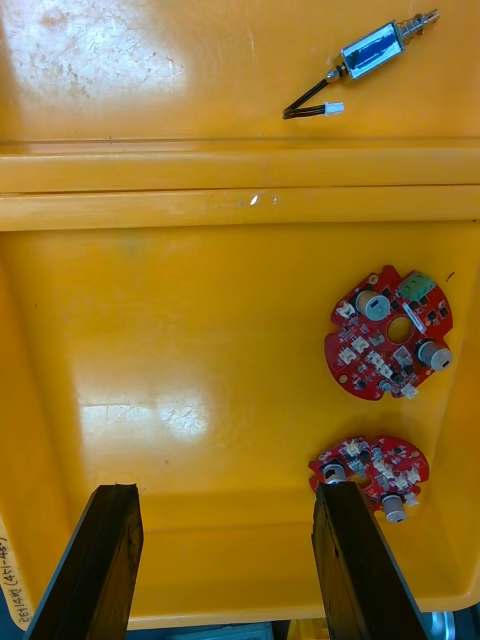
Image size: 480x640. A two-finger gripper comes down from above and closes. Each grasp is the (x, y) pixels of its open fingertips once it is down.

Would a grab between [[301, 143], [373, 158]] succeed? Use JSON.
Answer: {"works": false, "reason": "slips"}

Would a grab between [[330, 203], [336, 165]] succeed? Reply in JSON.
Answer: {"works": false, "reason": "misses"}

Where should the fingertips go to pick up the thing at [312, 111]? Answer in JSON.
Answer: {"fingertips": [[304, 86], [306, 143]]}

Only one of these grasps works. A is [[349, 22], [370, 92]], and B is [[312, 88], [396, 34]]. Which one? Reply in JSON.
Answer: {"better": "A", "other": "blocked"}

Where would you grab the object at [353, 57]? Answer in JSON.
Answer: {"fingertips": [[341, 23], [367, 97]]}

